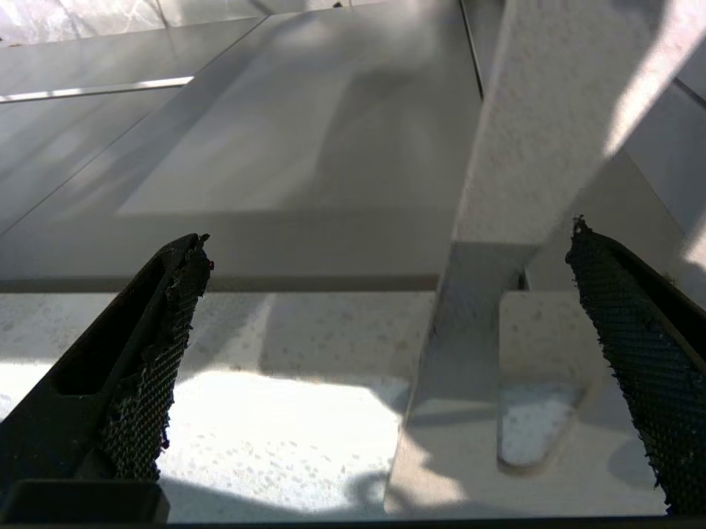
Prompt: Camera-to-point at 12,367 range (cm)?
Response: About 16.8 cm.

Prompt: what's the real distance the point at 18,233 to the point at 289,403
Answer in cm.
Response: About 23.9 cm.

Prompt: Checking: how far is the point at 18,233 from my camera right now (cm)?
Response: About 29.1 cm.

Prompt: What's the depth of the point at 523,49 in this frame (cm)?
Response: About 7.9 cm.

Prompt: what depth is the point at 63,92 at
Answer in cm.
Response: About 54.7 cm.

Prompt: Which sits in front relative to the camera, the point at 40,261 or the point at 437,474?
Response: The point at 437,474.

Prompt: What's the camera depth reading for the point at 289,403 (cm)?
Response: About 15.8 cm.

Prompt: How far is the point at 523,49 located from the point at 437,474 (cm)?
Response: About 13.9 cm.

